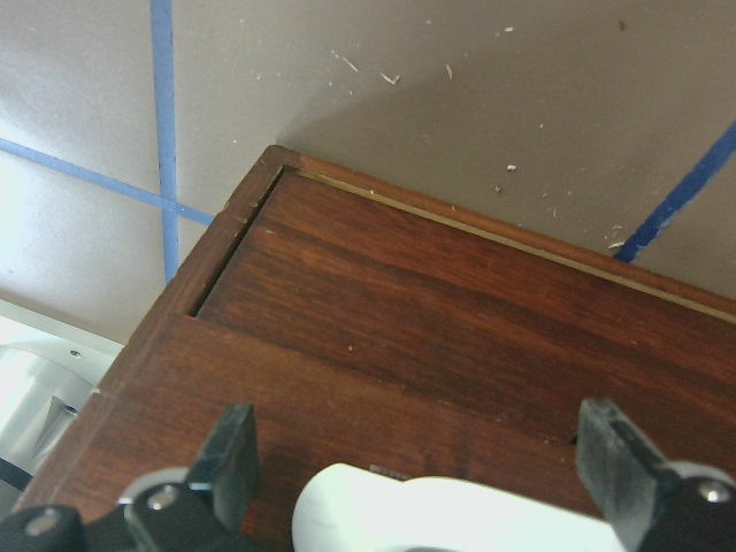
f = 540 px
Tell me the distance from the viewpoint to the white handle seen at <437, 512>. About 170 millimetres from the camera.
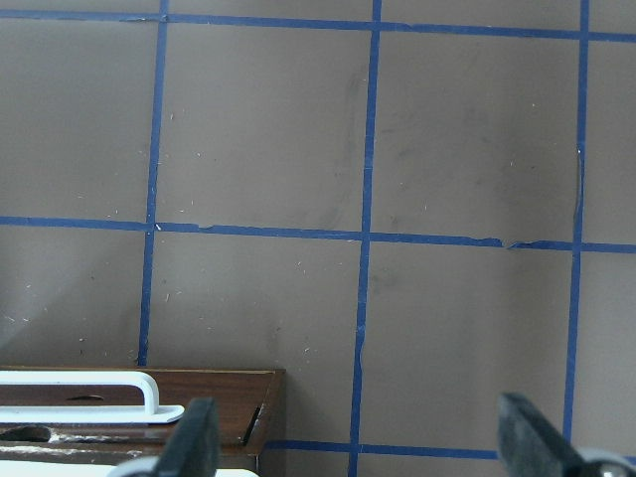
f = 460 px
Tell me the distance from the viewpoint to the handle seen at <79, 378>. About 412 millimetres from the camera.
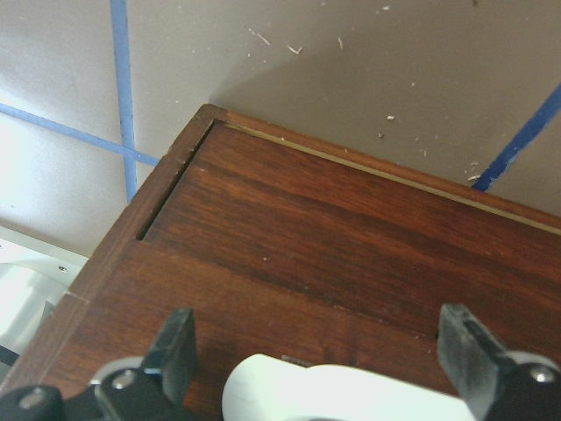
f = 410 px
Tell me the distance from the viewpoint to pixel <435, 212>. About 237 millimetres from the camera.
